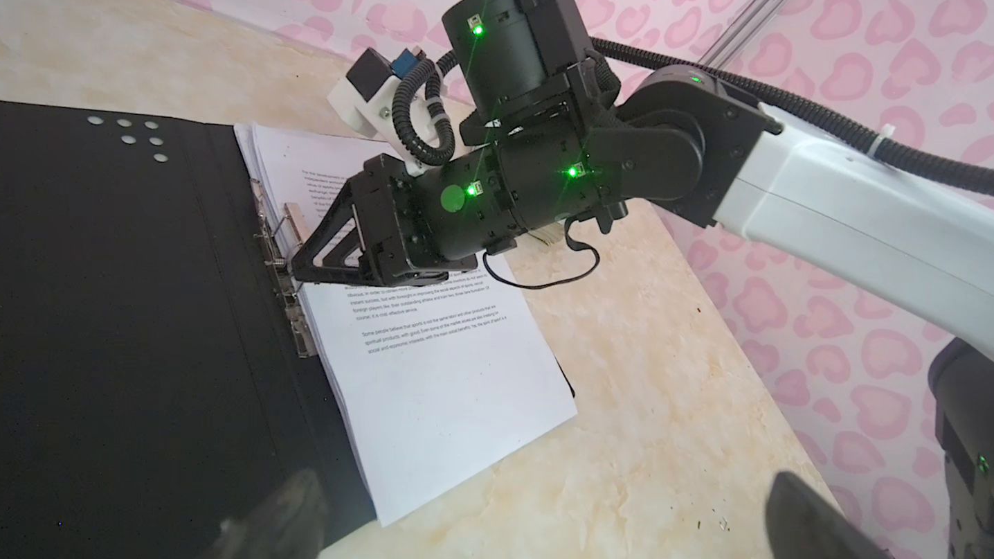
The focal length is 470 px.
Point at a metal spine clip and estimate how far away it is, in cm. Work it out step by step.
Location: (277, 269)
Endpoints: (254, 199), (311, 356)
Apparent size = √((311 − 254)² + (356 − 199)²) = 167 px
True size ≈ 12.4 cm
Depth = focal length × true size / apparent size = 470 × 12.4 / 167 = 34.9 cm
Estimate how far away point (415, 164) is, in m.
0.28
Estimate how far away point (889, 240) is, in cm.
20.9
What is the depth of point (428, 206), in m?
0.27
